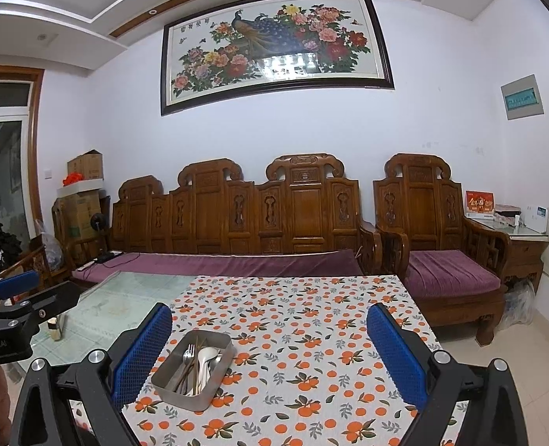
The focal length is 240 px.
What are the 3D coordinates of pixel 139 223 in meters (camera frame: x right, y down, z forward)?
(-1.164, -0.009, 1.844)

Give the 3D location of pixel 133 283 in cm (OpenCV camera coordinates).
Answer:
(-65.2, 27.1, 95.2)

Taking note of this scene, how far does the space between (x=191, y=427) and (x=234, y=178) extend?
61.45 inches

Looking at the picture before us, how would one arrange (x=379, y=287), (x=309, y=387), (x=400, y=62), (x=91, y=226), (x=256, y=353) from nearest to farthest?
(x=309, y=387) < (x=256, y=353) < (x=379, y=287) < (x=400, y=62) < (x=91, y=226)

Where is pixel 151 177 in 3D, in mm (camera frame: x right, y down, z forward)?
(-1028, -397, 1824)

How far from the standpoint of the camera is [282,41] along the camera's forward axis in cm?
143.4

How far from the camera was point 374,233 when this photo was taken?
3.235 ft

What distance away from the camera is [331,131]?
5.017ft

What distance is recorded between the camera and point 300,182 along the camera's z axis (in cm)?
159.4

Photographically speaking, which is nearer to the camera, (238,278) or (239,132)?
(238,278)

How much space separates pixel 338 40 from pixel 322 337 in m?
1.86

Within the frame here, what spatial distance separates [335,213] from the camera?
1.54m

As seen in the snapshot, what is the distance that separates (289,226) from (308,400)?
1263 mm

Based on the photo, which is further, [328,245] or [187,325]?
[328,245]

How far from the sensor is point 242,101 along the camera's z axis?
1.60m

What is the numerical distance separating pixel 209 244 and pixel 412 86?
191.4 centimetres

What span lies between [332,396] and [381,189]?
1.39m

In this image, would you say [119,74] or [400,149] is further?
[119,74]

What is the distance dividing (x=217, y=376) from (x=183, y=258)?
1.31 m

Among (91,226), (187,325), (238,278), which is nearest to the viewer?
(187,325)

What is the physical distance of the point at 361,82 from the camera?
4.612 ft

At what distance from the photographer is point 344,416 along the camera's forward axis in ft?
1.04

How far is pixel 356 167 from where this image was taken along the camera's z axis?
1.54m
